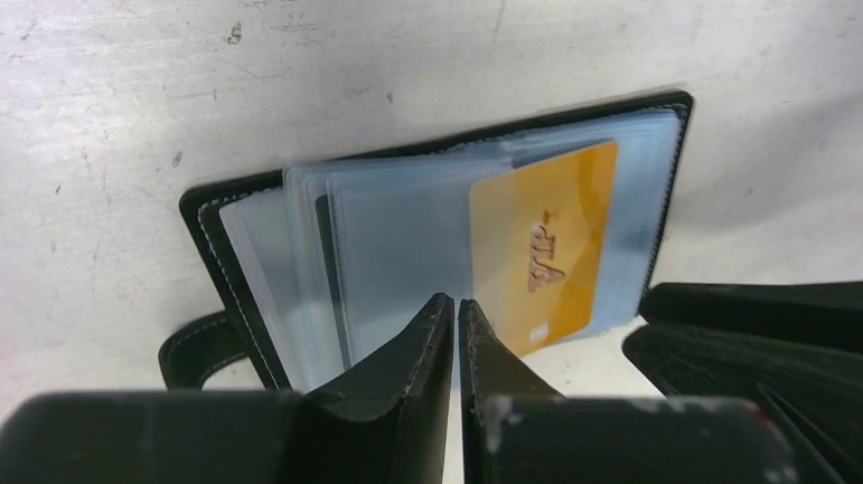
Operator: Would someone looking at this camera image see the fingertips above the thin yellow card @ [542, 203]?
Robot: no
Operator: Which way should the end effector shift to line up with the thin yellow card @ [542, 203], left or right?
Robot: right
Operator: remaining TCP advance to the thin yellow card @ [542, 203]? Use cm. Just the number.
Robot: 3.1
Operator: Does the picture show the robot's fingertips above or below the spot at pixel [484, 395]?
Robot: above
